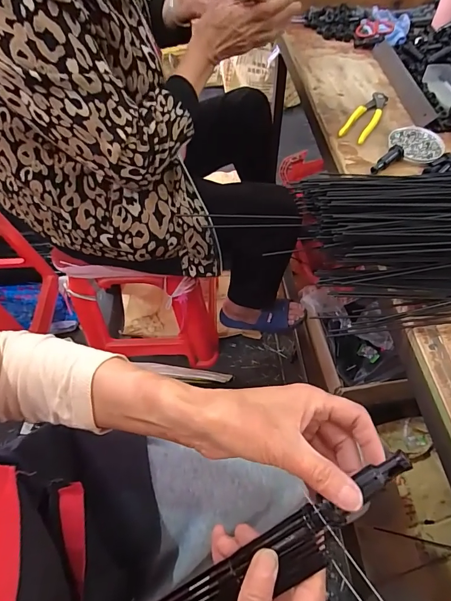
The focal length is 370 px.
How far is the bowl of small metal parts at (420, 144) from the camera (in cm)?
62.7
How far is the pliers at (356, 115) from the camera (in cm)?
67.8
